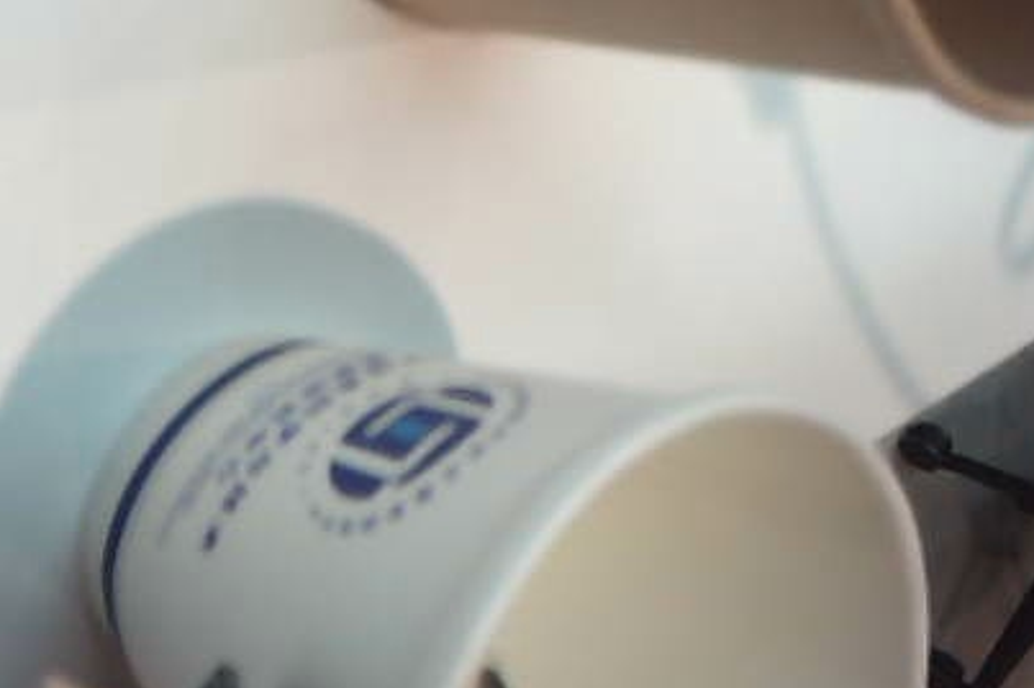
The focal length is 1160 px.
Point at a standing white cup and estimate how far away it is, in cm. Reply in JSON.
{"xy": [501, 581], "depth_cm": 9.3}
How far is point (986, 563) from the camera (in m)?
1.877
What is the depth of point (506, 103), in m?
0.194
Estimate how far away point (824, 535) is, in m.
0.132
